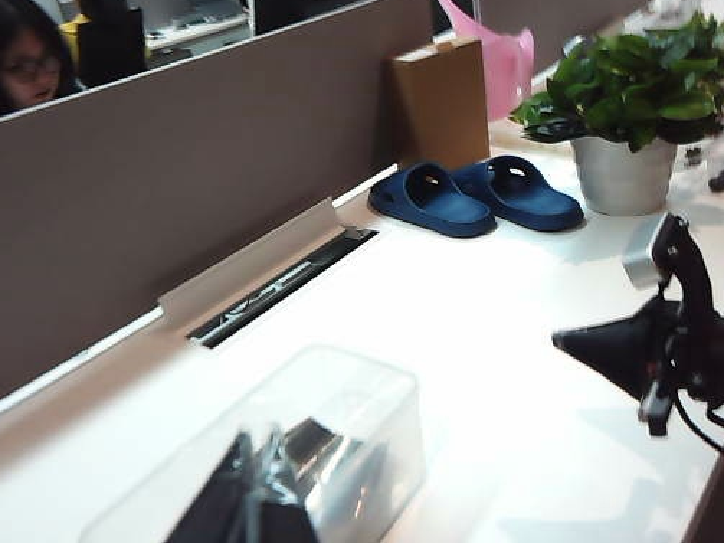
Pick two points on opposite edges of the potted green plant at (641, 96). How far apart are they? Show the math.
Physical span ≈ 20.1 cm
Edges: (583, 43), (690, 142)
Span in the image = √((690 - 583)² + (142 - 43)²) = 146 px
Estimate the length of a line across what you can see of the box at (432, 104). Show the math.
Physical span ≈ 18.5 cm
Edges: (391, 107), (483, 101)
Span in the image = √((483 - 391)² + (107 - 101)²) = 92 px
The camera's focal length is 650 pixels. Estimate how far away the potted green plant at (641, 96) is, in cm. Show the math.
Distance from the camera = focal length × physical span / span in the image = 650 × 20.1 / 146 = 89.5 cm
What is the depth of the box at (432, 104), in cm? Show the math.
Distance from the camera = focal length × physical span / span in the image = 650 × 18.5 / 92 = 130.7 cm
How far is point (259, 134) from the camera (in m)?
1.009
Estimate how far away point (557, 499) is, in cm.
56.4
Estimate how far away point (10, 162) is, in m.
0.739
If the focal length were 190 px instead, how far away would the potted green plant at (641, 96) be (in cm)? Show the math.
Distance from the camera = focal length × physical span / span in the image = 190 × 20.1 / 146 = 26.2 cm
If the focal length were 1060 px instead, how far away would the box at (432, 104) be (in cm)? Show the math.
Distance from the camera = focal length × physical span / span in the image = 1060 × 18.5 / 92 = 213.2 cm
